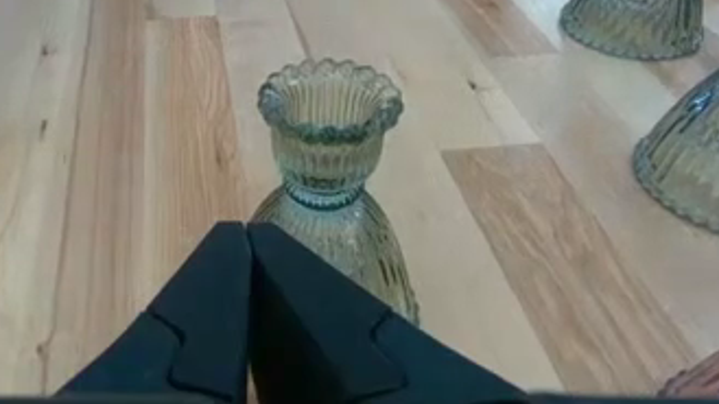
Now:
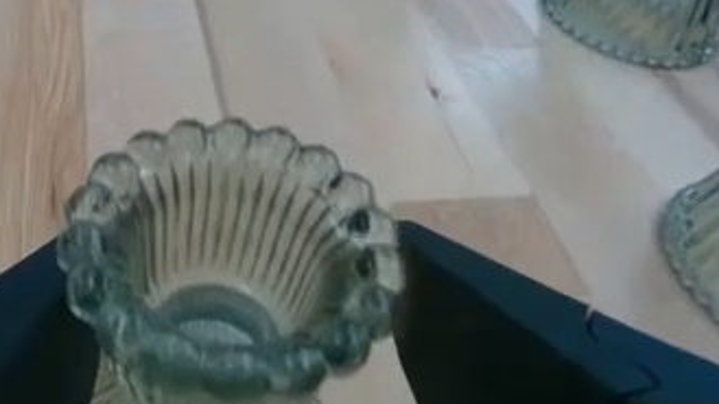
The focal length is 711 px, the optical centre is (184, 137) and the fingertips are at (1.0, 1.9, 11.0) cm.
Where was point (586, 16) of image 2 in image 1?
[596, 30]
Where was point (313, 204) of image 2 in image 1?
[368, 93]
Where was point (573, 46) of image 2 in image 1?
[584, 51]
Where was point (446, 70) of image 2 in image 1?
[483, 72]
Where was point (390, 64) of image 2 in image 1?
[440, 70]
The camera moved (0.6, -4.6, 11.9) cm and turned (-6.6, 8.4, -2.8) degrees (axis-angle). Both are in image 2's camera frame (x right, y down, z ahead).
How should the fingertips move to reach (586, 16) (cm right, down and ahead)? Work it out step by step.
In image 1: (596, 30)
Lens distortion: small
With the camera's turn undone = (596, 30) rotated by (6.6, -8.4, 2.8) degrees = (480, -28)
Parallax in x = 480 − 586 = -106 px
Pixels from centre = 480 − 184 = 296 px
Depth = (focal length × move right − pixels from centre × move ahead) / parallax = (711 × 0.6 − 296 × 11.9) / (-106) = (426.6 − 3522.4) / (-106) = -3095.8 / (-106) = 29.2 cm
Right of the camera ≈ 16.7 cm
Down from the camera ≈ -5.0 cm
Offset = (right, down, depth) − fingertips = (16.7, -5.0, 29.2) − (1.0, 1.9, 11.0) = (15.7, -6.9, 18.2) cm
If I closed now, would that point be between the fingertips? no
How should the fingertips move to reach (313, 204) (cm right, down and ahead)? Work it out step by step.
In image 1: (368, 93)
Lens distortion: small
With the camera's turn undone = (368, 93) rotated by (6.6, -8.4, 2.8) degrees = (266, 18)
Parallax in y = 18 − 204 = -186 px
Pixels from centre = 18 − 137 = -119 px
Depth = (focal length × move down − pixels from centre × move ahead) / parallax = (711 × (-4.6) − (-119) × 11.9) / (-186) = (-3270.6 − (-1416.1)) / (-186) = -1854.5 / (-186) = 10.0 cm
Right of the camera = (x − centre x) × depth / focal length = (313 − 184) × 10.0 / 711 = 1.8 cm
Down from the camera = (y − centre y) × depth / focal length = (204 − 137) × 10.0 / 711 = 0.9 cm
Offset = (right, down, depth) − fingertips = (1.8, 0.9, 10.0) − (1.0, 1.9, 11.0) = (0.8, -1.0, -1.0) cm
If I closed now, would that point be between the fingertips? maybe
